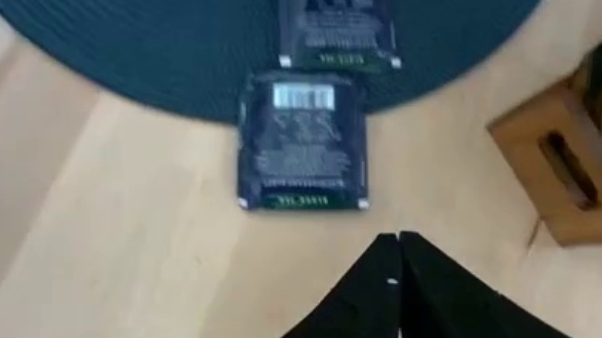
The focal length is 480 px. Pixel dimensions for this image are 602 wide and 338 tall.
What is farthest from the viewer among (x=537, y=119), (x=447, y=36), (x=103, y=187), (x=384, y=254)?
(x=447, y=36)

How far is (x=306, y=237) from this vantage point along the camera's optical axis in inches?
9.66

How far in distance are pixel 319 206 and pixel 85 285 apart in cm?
11.8

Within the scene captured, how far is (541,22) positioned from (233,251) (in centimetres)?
22.4

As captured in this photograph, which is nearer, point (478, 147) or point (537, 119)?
point (537, 119)

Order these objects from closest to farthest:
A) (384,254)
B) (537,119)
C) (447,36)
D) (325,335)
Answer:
(325,335)
(384,254)
(537,119)
(447,36)

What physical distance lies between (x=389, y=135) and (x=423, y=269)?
0.593 feet

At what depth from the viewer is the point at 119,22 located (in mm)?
263

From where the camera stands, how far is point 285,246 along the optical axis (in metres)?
0.244

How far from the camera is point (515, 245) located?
0.251m

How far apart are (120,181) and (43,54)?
0.258 ft

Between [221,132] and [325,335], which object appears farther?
[221,132]

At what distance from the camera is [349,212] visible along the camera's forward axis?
0.818 feet

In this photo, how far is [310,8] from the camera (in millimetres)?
270

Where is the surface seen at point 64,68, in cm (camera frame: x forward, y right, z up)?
(25.6, -12.1, 5.1)

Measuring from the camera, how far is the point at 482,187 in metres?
0.256

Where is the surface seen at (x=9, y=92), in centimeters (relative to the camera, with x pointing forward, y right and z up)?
(25.2, -14.6, 3.8)

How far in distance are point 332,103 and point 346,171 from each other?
0.038 metres

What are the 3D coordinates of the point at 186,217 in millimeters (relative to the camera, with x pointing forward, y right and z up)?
(245, -57, -24)

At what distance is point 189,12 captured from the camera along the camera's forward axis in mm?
266

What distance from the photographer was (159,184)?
247 millimetres

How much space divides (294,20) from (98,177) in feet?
0.431

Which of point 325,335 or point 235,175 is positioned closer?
point 325,335
